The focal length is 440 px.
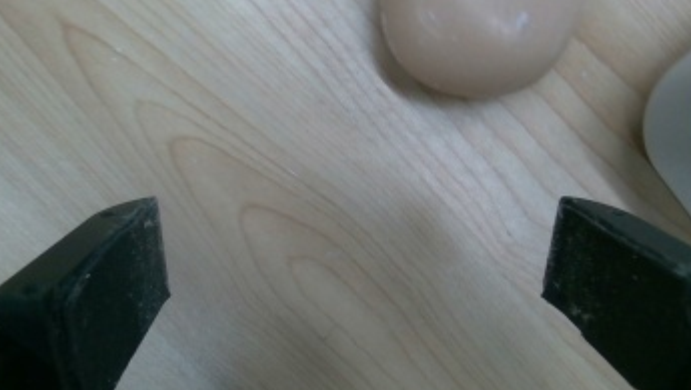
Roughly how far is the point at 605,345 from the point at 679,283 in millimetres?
21

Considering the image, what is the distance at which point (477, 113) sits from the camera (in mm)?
138

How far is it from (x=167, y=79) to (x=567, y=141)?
0.126 m

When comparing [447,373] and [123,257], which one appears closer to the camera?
[123,257]

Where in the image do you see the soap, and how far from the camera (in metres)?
(483, 25), 0.112 metres

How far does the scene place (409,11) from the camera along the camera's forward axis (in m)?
0.115

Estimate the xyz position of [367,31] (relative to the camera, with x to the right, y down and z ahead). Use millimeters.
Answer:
(7, -50, 134)

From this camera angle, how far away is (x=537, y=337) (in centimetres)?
14.1

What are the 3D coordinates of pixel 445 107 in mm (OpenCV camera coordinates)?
(31, -27, 137)

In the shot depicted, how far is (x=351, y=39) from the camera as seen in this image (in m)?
0.134

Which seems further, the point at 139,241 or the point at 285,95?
the point at 285,95

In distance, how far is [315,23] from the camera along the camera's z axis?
0.133 meters

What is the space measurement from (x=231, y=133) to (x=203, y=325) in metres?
0.061

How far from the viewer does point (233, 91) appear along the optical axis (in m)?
0.132

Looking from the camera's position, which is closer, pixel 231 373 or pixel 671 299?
pixel 671 299

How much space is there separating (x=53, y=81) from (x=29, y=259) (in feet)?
0.181

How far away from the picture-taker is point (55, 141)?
0.129 meters

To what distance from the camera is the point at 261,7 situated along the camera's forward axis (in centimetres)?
13.2
